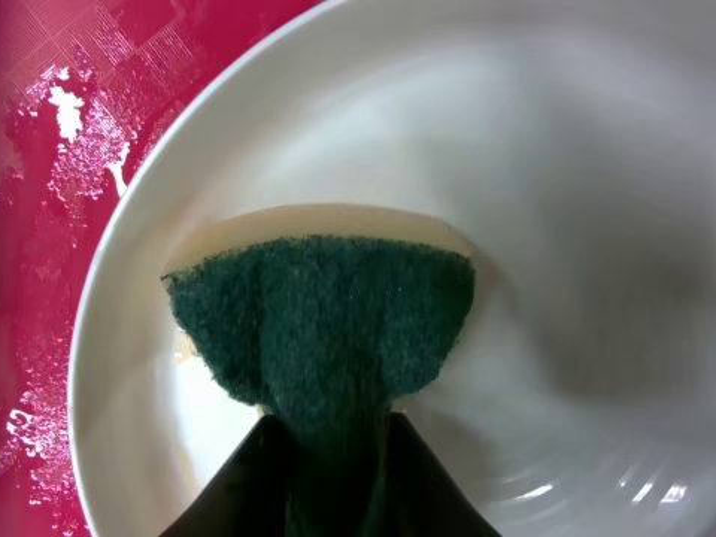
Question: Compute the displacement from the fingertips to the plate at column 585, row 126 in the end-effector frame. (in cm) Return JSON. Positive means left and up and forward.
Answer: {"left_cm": -5.4, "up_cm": 5.4, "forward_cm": 3.6}

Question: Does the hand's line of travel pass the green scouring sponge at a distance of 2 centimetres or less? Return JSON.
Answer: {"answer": false}

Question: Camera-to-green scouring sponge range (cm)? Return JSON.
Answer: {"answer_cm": 8.3}

